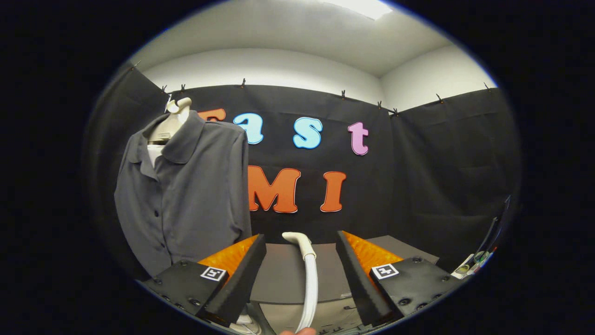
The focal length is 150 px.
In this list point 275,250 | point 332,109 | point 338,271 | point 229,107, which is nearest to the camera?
point 338,271

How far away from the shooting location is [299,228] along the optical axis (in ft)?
3.303

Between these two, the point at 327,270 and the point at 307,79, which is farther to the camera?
the point at 307,79

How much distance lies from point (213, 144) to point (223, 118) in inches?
32.57

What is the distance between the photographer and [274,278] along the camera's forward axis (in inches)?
11.86

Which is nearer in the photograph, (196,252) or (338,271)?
(196,252)

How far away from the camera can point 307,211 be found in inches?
39.96

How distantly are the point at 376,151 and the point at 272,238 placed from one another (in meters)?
1.111

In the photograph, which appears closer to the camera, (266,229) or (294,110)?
(266,229)

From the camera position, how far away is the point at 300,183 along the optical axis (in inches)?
39.50

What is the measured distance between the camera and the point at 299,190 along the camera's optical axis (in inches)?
39.40

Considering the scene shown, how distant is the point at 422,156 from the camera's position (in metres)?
0.954

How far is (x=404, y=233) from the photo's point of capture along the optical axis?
3.271 feet

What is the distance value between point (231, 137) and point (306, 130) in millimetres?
785

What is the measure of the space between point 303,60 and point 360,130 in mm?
1726

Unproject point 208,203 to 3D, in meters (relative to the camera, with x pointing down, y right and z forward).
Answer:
(0.068, -0.190, 0.261)

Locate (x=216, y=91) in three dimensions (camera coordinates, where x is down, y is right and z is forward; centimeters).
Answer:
(-78.5, -71.5, 94.8)

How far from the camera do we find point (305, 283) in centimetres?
28.7

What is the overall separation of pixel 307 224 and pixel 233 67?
2.376 meters

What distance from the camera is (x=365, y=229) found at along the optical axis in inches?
43.27

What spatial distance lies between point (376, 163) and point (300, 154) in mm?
635

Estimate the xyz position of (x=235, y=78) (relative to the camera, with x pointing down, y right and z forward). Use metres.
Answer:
(-1.401, -0.860, 1.451)

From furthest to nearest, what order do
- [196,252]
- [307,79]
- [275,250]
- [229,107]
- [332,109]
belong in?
[307,79]
[332,109]
[229,107]
[275,250]
[196,252]
